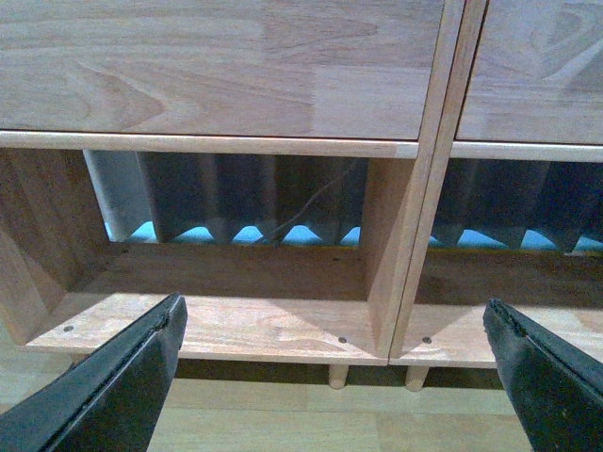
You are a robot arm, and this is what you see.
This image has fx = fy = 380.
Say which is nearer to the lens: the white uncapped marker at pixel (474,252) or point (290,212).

can't see any white uncapped marker

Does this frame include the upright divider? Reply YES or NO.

YES

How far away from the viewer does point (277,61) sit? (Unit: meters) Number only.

0.356

